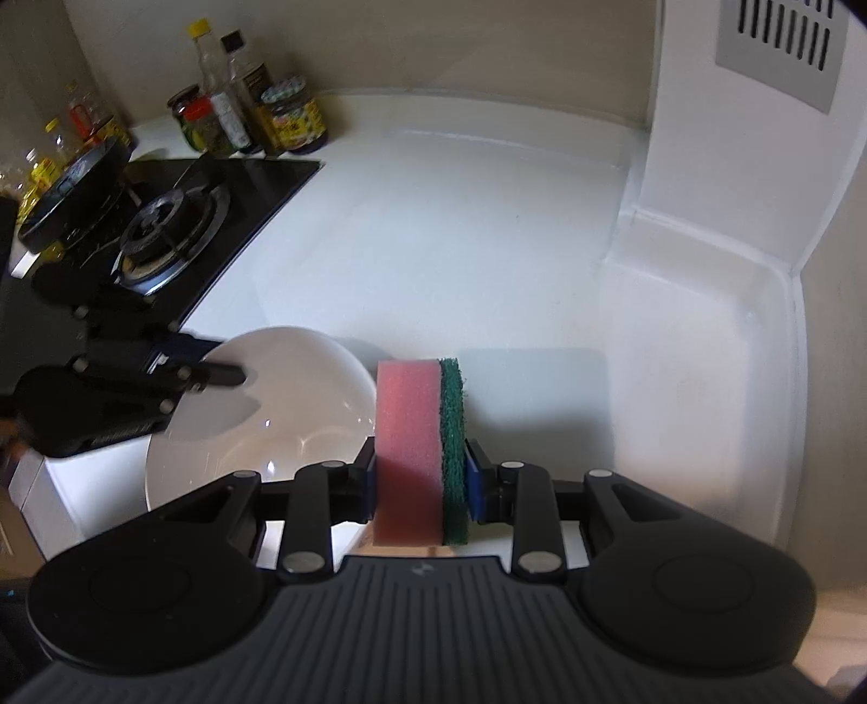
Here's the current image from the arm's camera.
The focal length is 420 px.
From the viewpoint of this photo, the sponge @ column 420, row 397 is 13 cm away.
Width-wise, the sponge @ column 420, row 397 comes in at 3 cm.
